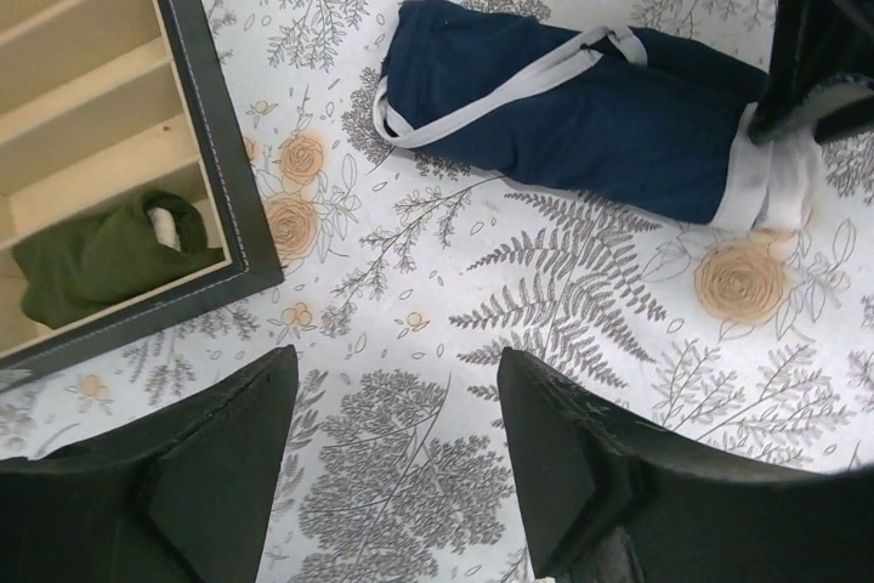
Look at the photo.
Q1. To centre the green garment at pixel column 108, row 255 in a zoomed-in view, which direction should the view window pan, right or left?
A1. Left.

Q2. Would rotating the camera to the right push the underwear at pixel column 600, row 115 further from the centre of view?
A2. No.

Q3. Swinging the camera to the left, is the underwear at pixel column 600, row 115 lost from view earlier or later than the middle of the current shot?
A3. Earlier.

